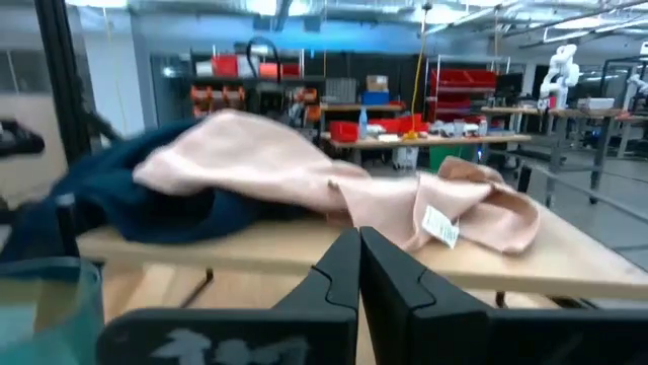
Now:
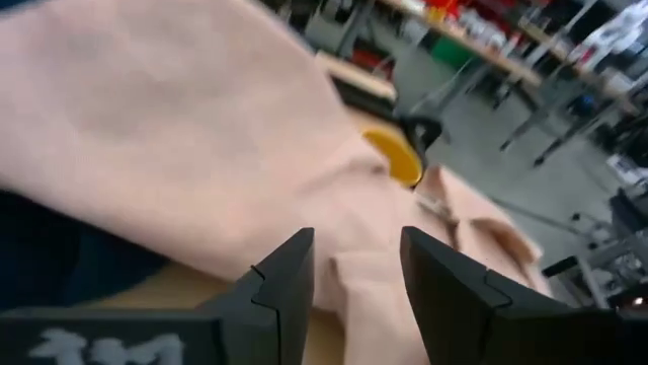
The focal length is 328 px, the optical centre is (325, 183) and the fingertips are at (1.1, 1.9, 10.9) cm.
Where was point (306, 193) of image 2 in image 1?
[310, 173]
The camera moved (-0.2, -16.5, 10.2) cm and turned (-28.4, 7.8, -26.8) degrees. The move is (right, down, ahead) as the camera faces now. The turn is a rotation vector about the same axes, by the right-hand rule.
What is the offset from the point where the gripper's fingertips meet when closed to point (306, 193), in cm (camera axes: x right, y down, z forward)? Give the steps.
Same point in image 1: (310, 173)
Lens distortion: small
Without the rotation = (310, 173) rotated by (28.4, -7.8, 26.8) degrees = (309, -21)
Shift in y = -21 − 193 = -214 px
Pixels from centre = -21 − 183 = -204 px
Depth = (focal length × move down − pixels from centre × move ahead) / shift = (328 × (-16.5) − (-204) × 10.2) / (-214) = (-5412 − (-2080.8)) / (-214) = -3331.2 / (-214) = 15.6 cm
Right of the camera = (x − centre x) × depth / focal length = (306 − 325) × 15.6 / 328 = -0.9 cm
Down from the camera = (y − centre y) × depth / focal length = (193 − 183) × 15.6 / 328 = 0.5 cm
Offset = (right, down, depth) − fingertips = (-0.9, 0.5, 15.6) − (1.1, 1.9, 10.9) = (-2.0, -1.4, 4.7) cm
Between the fingers? no
